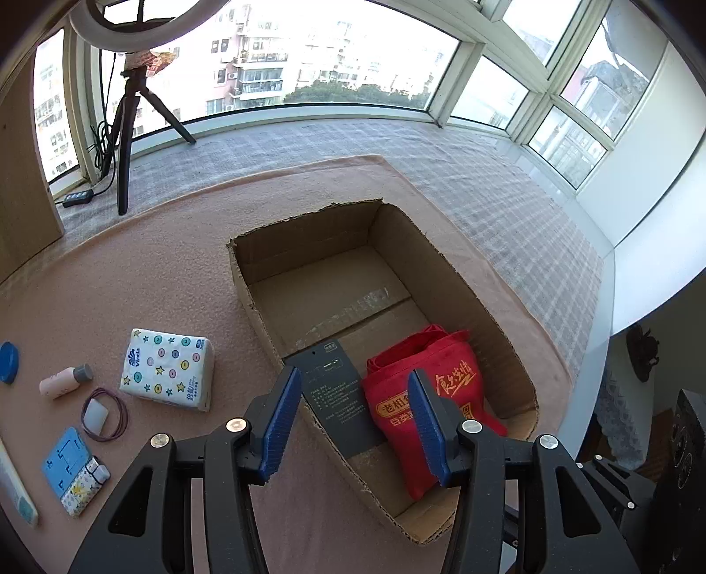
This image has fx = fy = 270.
Give me the depth of the pink cloth at pixel (155, 265). [millimeters] Digits only.
Answer:
229
What distance separates pixel (346, 102) from the camera? [millimeters] Digits only.
Answer:
537
Tell me the distance between the camera and the tissue pack at pixel (168, 371). [millimeters] Digits only.
Answer:
162
I'd like to know the distance between pixel (257, 225) and the tissue pack at pixel (168, 371). [millimeters] Digits only.
Answer:
191
What is the Euclidean distance between the pink cloth at pixel (155, 265) and pixel (346, 102)? [millimeters] Digits only.
Answer:
577
For my depth test, please say which of pixel (491, 404) and pixel (257, 225) is the farther object.
Answer:
pixel (257, 225)
Taking 600 mm as the threshold, is pixel (576, 363) beyond it from the camera?
Answer:
No
Which is nearest the camera out of pixel (494, 303) and pixel (226, 367)?
Answer:
pixel (226, 367)
